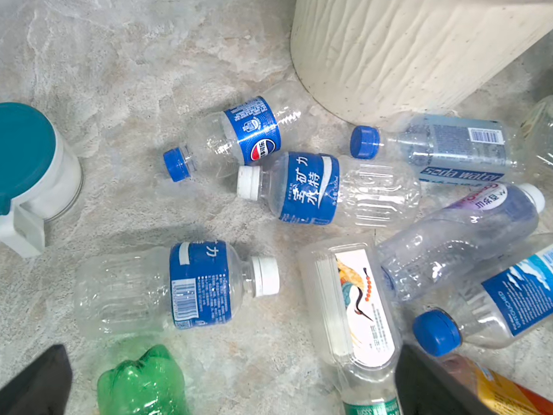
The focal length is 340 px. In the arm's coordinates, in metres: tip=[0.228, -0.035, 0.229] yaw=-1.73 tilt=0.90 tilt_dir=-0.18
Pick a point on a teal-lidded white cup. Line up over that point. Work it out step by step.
Teal-lidded white cup: at (7, 162)
Going straight down, the gripper lands at: (222, 342)
Error right in the image ≈ -0.175 m
Error up in the image ≈ 0.127 m
Image right, in the arm's axes = (cos(yaw), sin(yaw)) = (cos(-1.73), sin(-1.73)) = (-0.159, -0.987)
Image up, in the arm's axes = (-sin(yaw), cos(yaw)) = (0.987, -0.159)
Move = error right * image right + error up * image up = -0.175 * (-0.159, -0.987) + 0.127 * (0.987, -0.159) = (0.153, 0.153) m
Goal = tip + move = (0.228, -0.035) + (0.153, 0.153) = (0.381, 0.118) m
Distance to move = sqrt(0.153^2 + 0.153^2) = 0.216 m
Lined up before moving (within 0.02 m)? 0.216 >= 0.02, so no
